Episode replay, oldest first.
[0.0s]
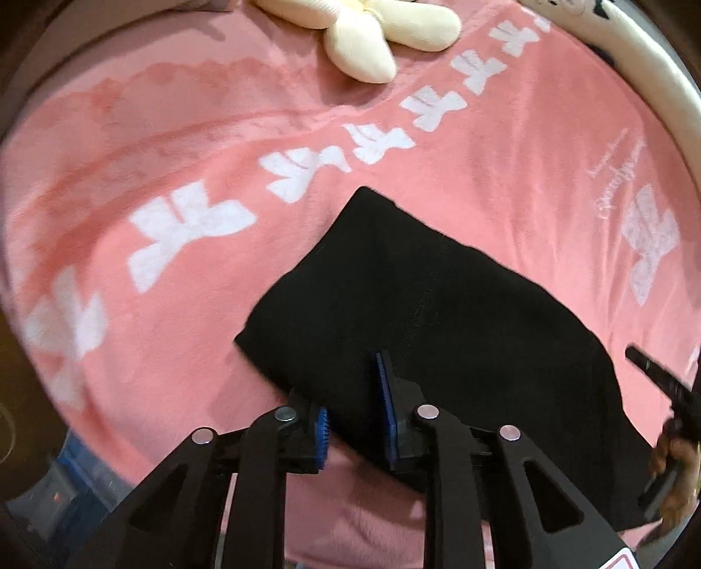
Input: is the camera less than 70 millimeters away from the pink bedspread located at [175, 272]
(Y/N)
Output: N.
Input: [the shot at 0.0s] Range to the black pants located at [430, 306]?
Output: ~157 millimeters.
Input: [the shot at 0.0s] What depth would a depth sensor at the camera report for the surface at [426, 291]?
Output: ~160 millimeters.
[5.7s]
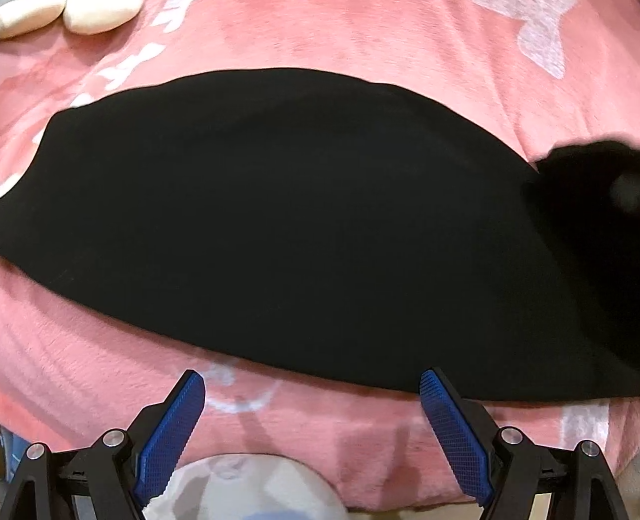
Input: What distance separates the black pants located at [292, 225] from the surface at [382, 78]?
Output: ~281 millimeters.
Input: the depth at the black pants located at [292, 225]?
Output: ~152 millimeters.
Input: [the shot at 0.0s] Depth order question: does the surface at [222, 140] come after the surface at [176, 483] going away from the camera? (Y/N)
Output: Y.
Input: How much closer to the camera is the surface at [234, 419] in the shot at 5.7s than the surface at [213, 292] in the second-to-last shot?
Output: 29 millimeters.
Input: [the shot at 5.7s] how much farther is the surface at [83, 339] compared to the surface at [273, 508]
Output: ~37 millimeters.
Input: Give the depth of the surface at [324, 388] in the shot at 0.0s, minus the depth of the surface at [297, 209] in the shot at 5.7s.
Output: -35 millimeters.
